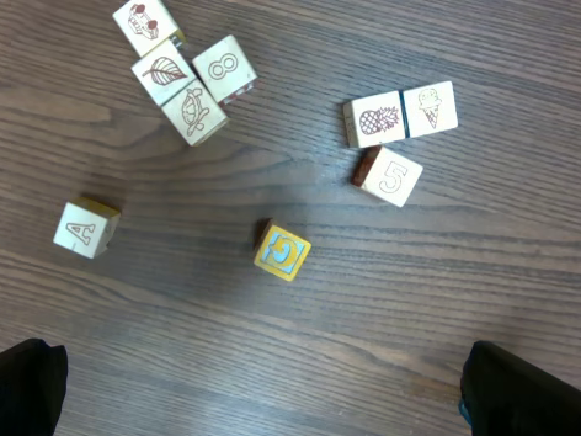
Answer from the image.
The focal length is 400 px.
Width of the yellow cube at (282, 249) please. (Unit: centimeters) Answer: Somewhere near 3.0 cm.
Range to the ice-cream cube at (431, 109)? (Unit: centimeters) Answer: It's about 24.7 cm away.
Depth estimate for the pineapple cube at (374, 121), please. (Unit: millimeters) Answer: The camera is 249 mm from the pineapple cube at (374, 121).
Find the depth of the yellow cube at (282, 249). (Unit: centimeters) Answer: It's 26.5 cm away.
